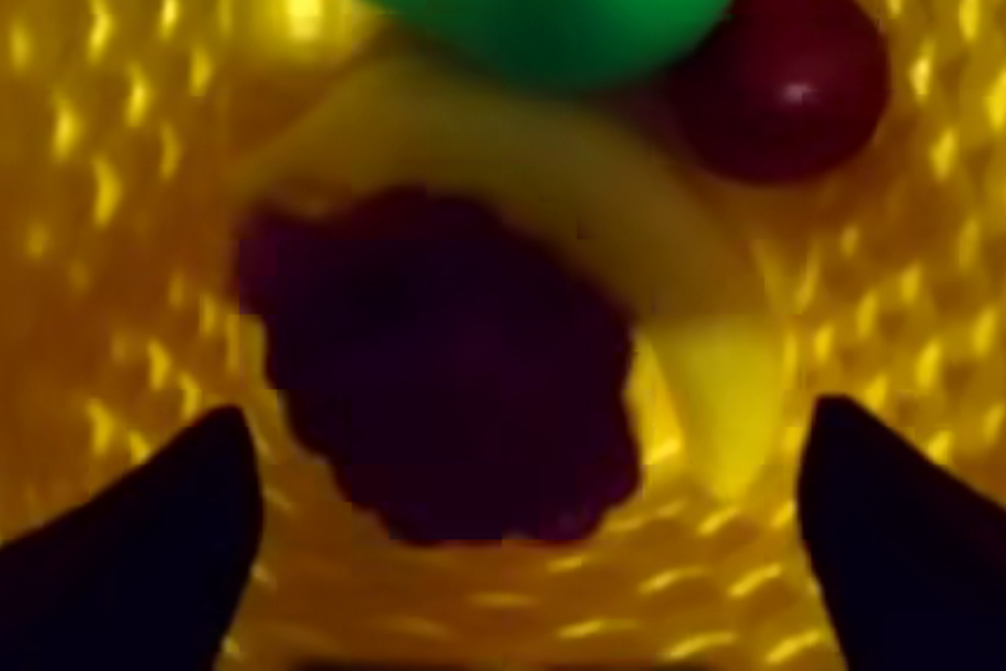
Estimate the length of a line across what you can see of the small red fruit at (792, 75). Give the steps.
Real size ≈ 4.4 cm
Edges: (713, 171), (854, 2)
Size in the image = √((854 − 713)² + (171 − 2)²) = 220 px
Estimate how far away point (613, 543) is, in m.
0.22
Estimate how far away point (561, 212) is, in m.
0.18
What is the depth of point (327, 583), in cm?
20.2
